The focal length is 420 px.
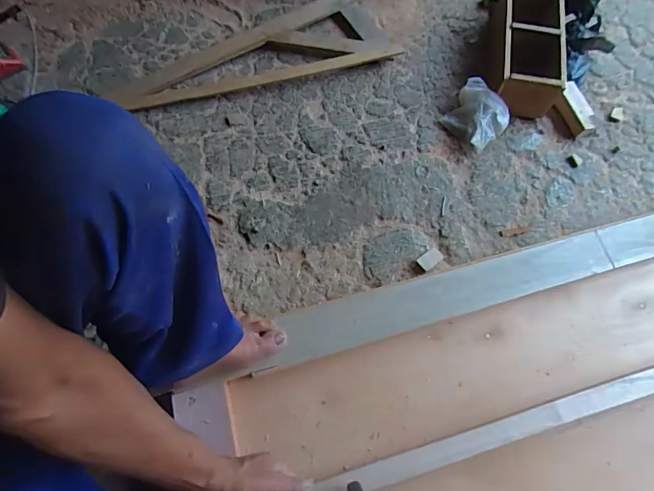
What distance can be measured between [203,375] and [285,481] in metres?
0.20

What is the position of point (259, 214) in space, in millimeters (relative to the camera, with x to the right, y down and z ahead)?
(-134, -61, 828)

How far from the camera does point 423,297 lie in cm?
65.5

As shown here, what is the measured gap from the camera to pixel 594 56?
0.97 meters

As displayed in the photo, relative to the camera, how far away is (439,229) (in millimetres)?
823

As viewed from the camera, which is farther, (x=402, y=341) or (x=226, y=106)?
(x=226, y=106)

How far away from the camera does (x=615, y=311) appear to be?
0.70 m

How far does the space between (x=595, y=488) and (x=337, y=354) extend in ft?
1.36

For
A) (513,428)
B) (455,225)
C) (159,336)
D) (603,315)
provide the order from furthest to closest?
(455,225) > (603,315) > (513,428) > (159,336)

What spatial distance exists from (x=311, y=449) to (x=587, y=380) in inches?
17.41

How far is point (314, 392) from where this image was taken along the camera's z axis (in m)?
0.65

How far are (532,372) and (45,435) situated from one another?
0.64 metres

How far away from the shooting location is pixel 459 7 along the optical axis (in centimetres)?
104.5

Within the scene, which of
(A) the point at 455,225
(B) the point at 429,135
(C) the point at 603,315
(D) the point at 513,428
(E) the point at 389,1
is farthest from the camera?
(E) the point at 389,1

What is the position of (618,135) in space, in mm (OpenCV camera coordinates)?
(642, -242, 914)

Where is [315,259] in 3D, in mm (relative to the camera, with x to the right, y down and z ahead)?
(-22, 26, 798)

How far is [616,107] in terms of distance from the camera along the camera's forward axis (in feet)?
3.10

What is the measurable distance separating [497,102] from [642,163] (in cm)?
33.8

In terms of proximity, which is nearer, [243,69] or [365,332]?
[365,332]

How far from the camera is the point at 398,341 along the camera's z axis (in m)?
0.68

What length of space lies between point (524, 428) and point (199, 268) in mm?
515

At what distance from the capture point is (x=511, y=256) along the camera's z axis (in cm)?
69.7

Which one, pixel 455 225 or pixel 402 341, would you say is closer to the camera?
pixel 402 341
